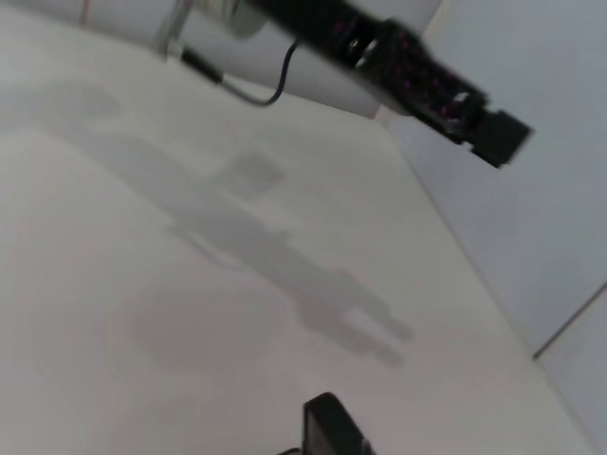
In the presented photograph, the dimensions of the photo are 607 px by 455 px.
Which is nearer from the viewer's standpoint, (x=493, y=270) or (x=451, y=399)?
(x=451, y=399)

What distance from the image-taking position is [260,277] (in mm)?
434

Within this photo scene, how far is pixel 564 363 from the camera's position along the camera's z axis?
472 millimetres

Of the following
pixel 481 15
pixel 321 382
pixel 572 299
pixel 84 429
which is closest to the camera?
pixel 84 429

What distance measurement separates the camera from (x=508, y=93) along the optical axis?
541 millimetres

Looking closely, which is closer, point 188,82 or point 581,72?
point 581,72

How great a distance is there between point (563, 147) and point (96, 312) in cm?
38.4

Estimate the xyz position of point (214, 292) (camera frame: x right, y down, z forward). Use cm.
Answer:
(-6.7, 4.5, 40.3)

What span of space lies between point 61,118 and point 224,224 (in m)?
0.165

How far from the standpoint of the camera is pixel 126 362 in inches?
13.20

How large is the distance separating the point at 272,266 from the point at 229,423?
142 millimetres

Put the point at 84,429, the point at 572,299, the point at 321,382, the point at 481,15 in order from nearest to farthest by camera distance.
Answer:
1. the point at 84,429
2. the point at 321,382
3. the point at 572,299
4. the point at 481,15

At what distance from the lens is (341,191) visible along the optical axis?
1.893 feet

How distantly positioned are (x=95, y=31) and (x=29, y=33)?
2.69 inches

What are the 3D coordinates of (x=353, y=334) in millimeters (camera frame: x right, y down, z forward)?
(33, 79, 430)

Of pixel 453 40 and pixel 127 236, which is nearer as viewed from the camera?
pixel 127 236

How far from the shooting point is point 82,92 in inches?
20.69

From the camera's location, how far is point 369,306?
0.461m

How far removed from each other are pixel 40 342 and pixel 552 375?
0.391 metres

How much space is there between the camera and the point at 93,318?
1.141ft

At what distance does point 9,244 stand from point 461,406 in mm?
327

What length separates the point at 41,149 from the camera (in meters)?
0.441

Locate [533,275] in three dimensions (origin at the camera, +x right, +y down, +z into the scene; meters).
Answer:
(0.194, 0.040, 0.503)
